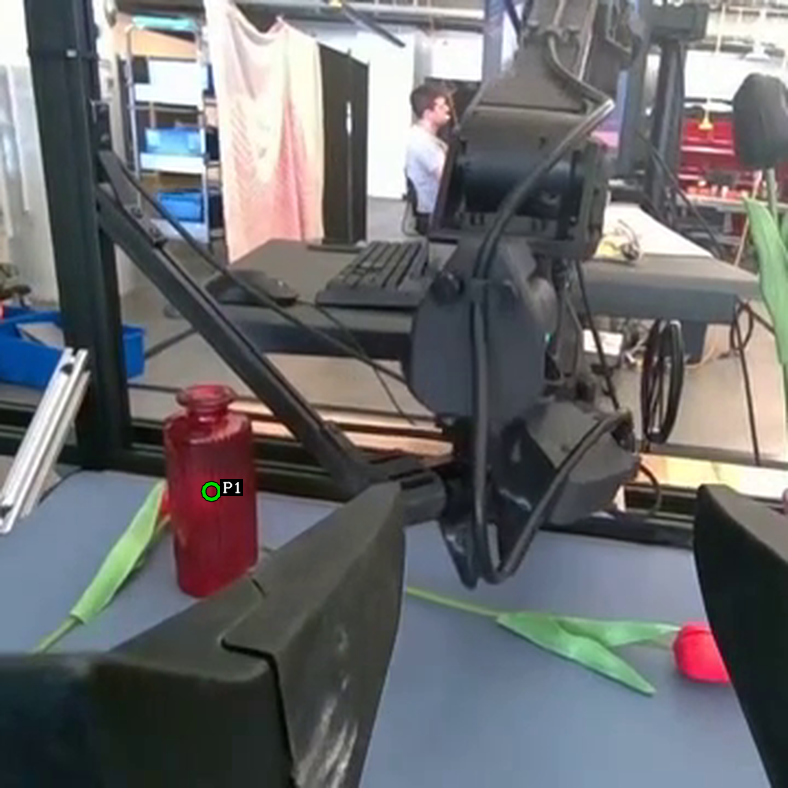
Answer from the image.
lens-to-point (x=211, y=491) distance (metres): 0.432
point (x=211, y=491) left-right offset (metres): left: 0.181
